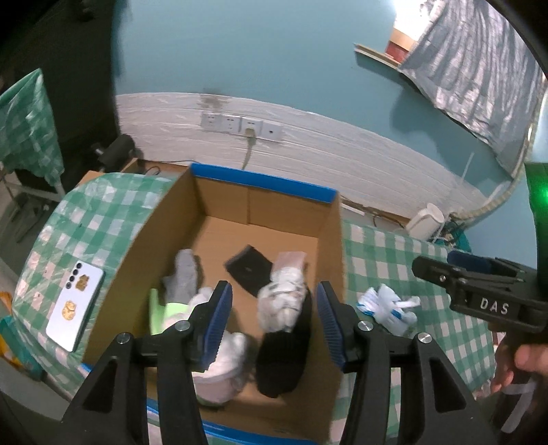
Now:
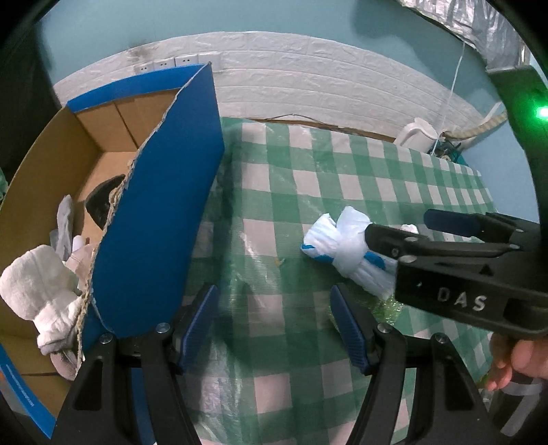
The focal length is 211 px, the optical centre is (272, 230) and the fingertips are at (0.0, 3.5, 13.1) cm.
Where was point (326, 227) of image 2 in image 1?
[372, 294]
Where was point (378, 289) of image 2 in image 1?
[396, 330]
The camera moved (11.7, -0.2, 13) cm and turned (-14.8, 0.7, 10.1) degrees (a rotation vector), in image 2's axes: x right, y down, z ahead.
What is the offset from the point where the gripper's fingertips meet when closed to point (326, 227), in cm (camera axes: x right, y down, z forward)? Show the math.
Match in image 1: (372, 294)
Lens distortion: too large to triangulate
Estimated depth ≈ 18.0 cm
Right of the camera = (x - centre x) × depth / focal length = (326 - 272) × 18.0 / 211 = 4.6 cm
Down from the camera = (y - centre y) × depth / focal length = (227 - 230) × 18.0 / 211 = -0.3 cm
From the fingertips = (right, down, depth) - fingertips = (4.6, -0.3, 18.0) - (0.0, 3.5, 13.1) = (4.6, -3.8, 4.9) cm
Is that point where the fingertips would close? no
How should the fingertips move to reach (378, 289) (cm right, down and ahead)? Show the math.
Match in image 1: (396, 330)
Lens distortion: too large to triangulate
Estimated depth ≈ 16.1 cm
Right of the camera ≈ 9.1 cm
Down from the camera ≈ 5.1 cm
From the fingertips = (right, down, depth) - fingertips = (9.1, 5.1, 16.1) - (0.0, 3.5, 13.1) = (9.1, 1.6, 3.0) cm
Is that point where the fingertips would close? no
